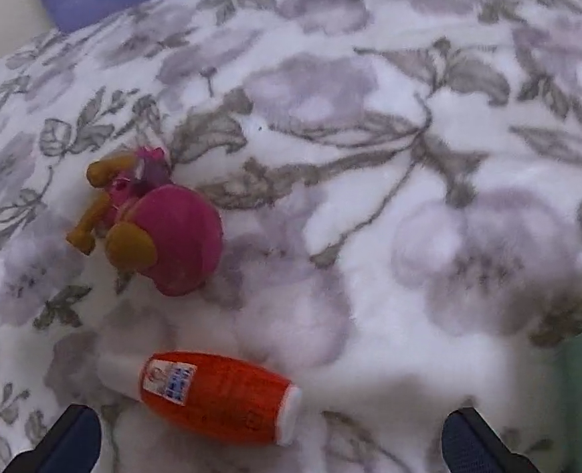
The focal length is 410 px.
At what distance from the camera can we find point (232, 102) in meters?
0.182

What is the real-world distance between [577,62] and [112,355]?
269 mm

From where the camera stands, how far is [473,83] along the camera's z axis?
175 millimetres

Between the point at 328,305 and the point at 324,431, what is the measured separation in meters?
0.044

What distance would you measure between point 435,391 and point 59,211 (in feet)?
0.605

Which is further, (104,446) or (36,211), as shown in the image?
(36,211)

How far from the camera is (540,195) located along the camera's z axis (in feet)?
0.466

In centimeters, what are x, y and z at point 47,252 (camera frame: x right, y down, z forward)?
(-12.3, 0.5, 18.2)

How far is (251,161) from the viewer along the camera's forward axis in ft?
0.581

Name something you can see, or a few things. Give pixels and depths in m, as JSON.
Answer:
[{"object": "floral blanket", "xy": [428, 231], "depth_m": 0.146}, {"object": "orange bottle", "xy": [224, 395], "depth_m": 0.117}]

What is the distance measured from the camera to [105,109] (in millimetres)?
228

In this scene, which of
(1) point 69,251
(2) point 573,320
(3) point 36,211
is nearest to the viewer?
(2) point 573,320

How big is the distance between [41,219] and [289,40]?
0.164m

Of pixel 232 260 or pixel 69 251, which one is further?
pixel 69 251

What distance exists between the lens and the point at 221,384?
0.393ft

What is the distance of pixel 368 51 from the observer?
0.199 metres

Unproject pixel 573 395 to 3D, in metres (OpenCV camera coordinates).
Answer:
(0.093, 0.048, 0.103)

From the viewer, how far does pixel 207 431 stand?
0.116 metres
